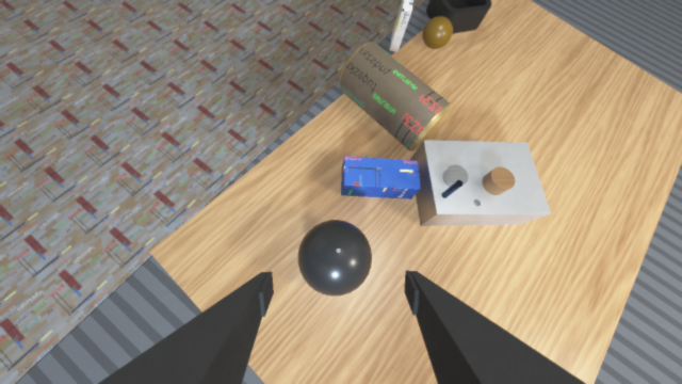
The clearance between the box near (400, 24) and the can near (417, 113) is 0.058 metres.
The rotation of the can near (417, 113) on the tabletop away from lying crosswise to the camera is 45°.
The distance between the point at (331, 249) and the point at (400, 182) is 0.110 metres.
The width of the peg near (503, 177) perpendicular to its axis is 0.024 metres.
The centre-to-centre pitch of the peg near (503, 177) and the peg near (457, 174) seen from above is 0.042 metres.
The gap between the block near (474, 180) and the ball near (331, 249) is 0.071 metres.
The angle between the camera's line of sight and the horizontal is 67°.
